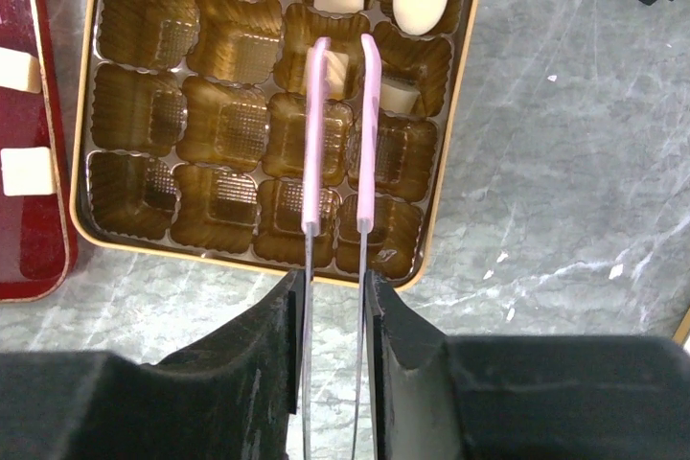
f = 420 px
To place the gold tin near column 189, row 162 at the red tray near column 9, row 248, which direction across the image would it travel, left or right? Left.
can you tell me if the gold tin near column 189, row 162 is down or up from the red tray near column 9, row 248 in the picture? Up.
